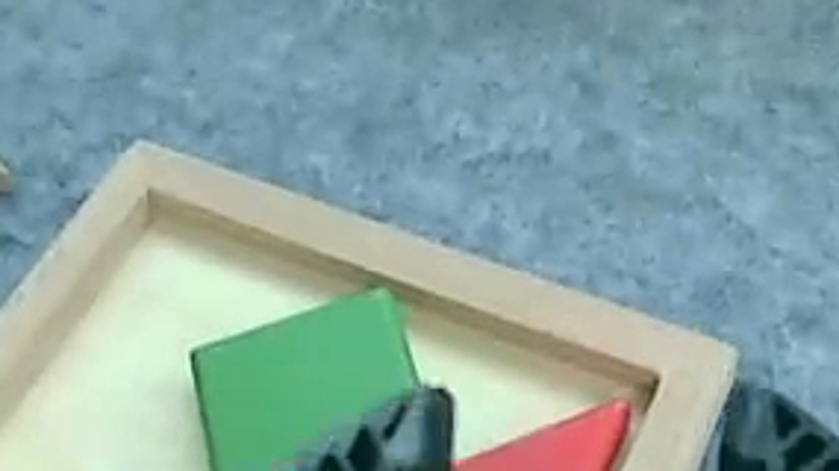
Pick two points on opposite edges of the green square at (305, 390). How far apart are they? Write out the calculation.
Actual span ≈ 3.5 cm
Opposite edges: (203, 426), (409, 355)
Span in pixels = √((409 − 203)² + (426 − 355)²) = 218 px
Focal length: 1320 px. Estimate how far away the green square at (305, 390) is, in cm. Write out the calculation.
Distance from the camera = focal length × actual span ÷ span in pixels = 1320 × 3.5 ÷ 218 = 21.2 cm
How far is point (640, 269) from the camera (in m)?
0.240
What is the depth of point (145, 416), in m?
0.227
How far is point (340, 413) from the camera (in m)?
0.215
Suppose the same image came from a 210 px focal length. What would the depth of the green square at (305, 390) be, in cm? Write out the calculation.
Distance from the camera = focal length × actual span ÷ span in pixels = 210 × 3.5 ÷ 218 = 3.4 cm
